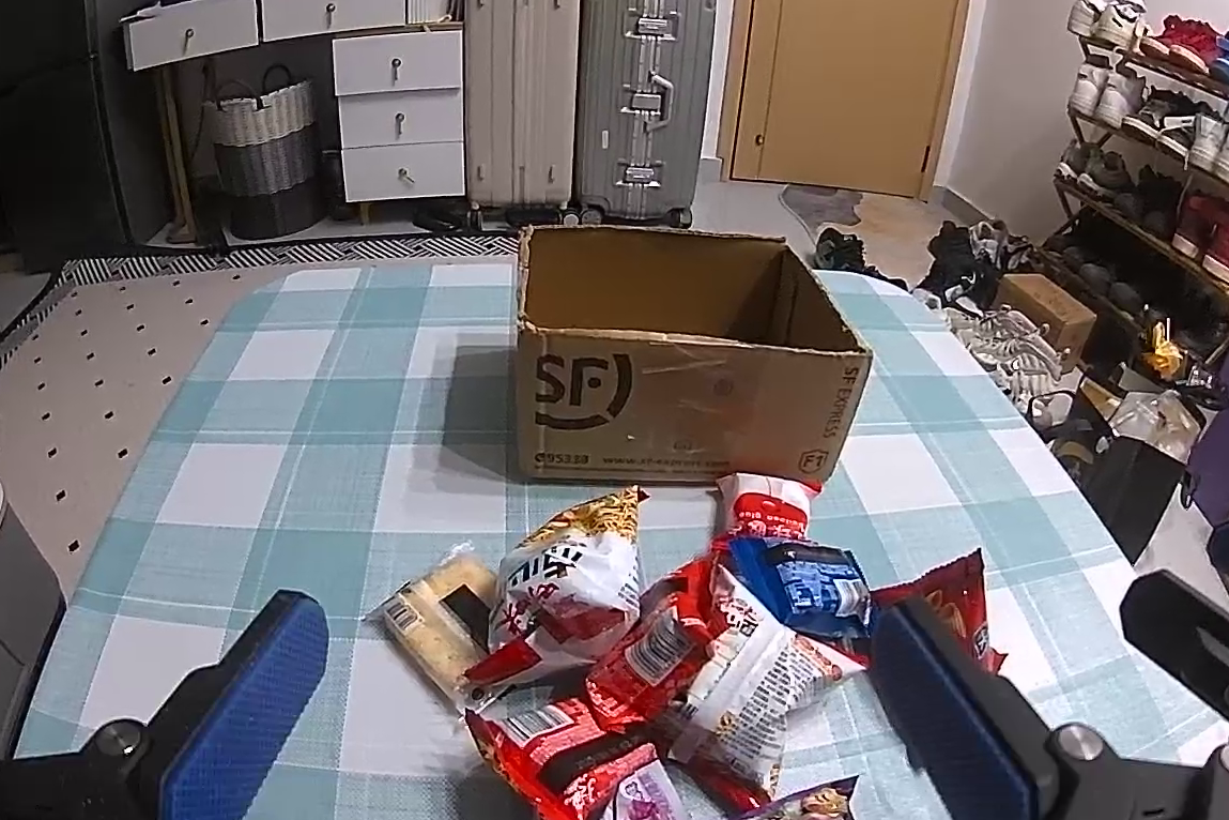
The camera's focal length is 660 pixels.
Prompt: How wide should I open the fingers to get around the box?
Response: 7.9 in

Prompt: Out of the counter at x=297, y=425 and the box, which is closer in?
Response: the box

